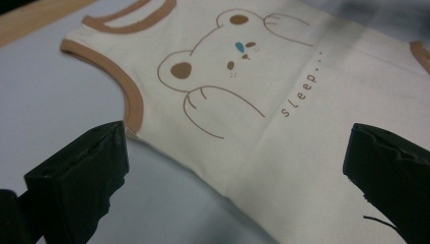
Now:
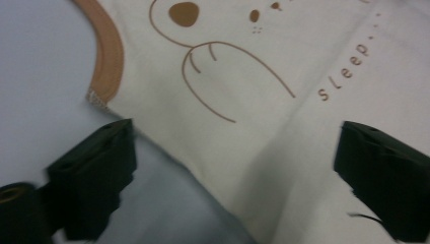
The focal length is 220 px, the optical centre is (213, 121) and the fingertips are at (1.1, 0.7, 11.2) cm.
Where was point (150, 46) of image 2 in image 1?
[160, 94]
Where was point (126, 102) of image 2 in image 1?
[148, 132]
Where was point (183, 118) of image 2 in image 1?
[187, 139]
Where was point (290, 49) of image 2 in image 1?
[258, 84]
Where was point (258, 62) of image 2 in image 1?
[236, 96]
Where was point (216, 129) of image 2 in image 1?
[210, 144]
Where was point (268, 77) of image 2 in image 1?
[244, 105]
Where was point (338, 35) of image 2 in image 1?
[292, 70]
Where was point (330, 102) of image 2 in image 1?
[290, 117]
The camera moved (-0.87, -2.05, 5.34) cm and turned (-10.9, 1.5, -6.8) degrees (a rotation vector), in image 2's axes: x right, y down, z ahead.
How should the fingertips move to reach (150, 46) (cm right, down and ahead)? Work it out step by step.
Same point in image 1: (160, 94)
Lens distortion: small
With the camera's turn undone = (160, 94) rotated by (10.9, -1.5, 6.8) degrees = (158, 43)
Shift in x = 158 − 150 = 8 px, too small to triangulate
Estimated depth ≈ 13.8 cm
Right of the camera = (x − centre x) × depth / focal length = (150 − 213) × 13.8 / 220 = -4.0 cm
Down from the camera = (y − centre y) × depth / focal length = (46 − 121) × 13.8 / 220 = -4.7 cm
Offset = (right, down, depth) − fingertips = (-4.0, -4.7, 13.8) − (1.1, 0.7, 11.2) = (-5.1, -5.4, 2.6) cm
Between the fingers? no
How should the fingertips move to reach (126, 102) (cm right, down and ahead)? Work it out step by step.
Same point in image 1: (148, 132)
Lens distortion: small
With the camera's turn undone = (148, 132) rotated by (10.9, -1.5, 6.8) degrees = (143, 82)
Shift in y = 82 − 102 = -20 px
Pixels from centre = 82 − 121 = -39 px
Depth = (focal length × move down − pixels from centre × move ahead) / shift = (220 × (-2.05) − (-39) × 5.34) / (-20) = (-451 − (-208.26)) / (-20) = -242.74 / (-20) = 12.1 cm
Right of the camera = (x − centre x) × depth / focal length = (126 − 213) × 12.1 / 220 = -4.8 cm
Down from the camera = (y − centre y) × depth / focal length = (102 − 121) × 12.1 / 220 = -1.0 cm
Offset = (right, down, depth) − fingertips = (-4.8, -1.0, 12.1) − (1.1, 0.7, 11.2) = (-5.9, -1.7, 0.9) cm
Between the fingers? no
